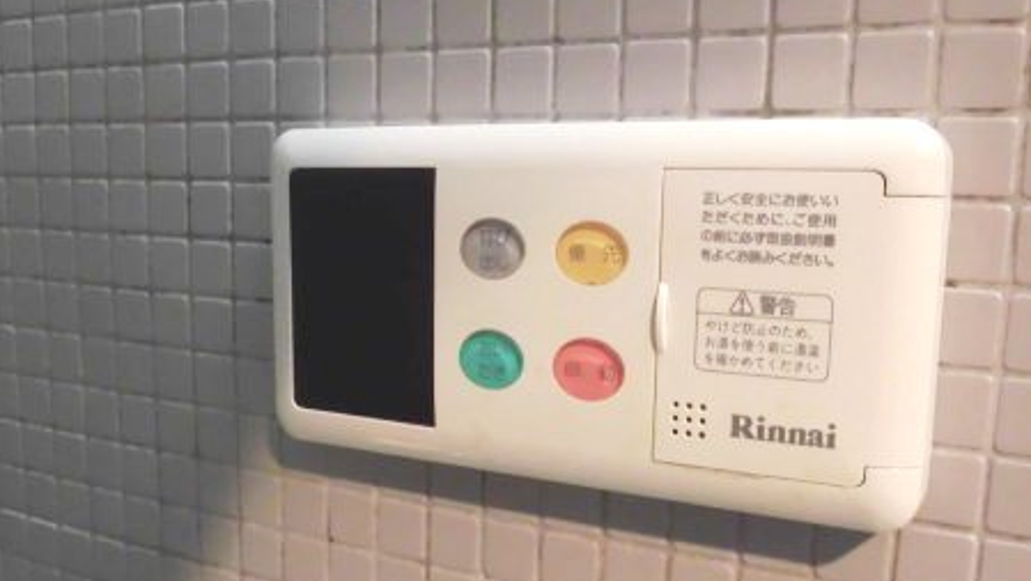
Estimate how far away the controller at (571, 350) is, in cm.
28.6
